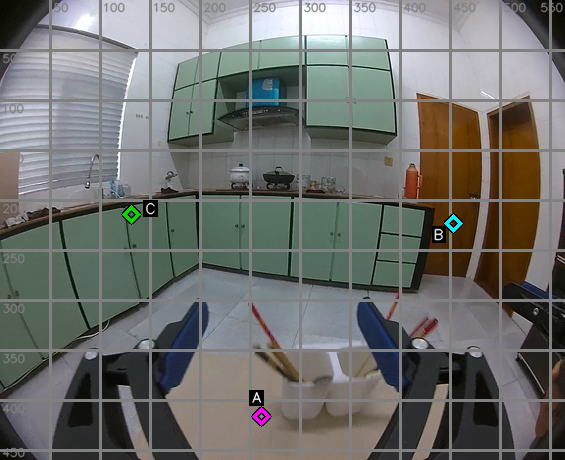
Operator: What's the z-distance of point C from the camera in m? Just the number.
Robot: 1.20
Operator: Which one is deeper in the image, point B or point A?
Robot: point B
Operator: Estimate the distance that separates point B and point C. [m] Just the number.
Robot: 3.01
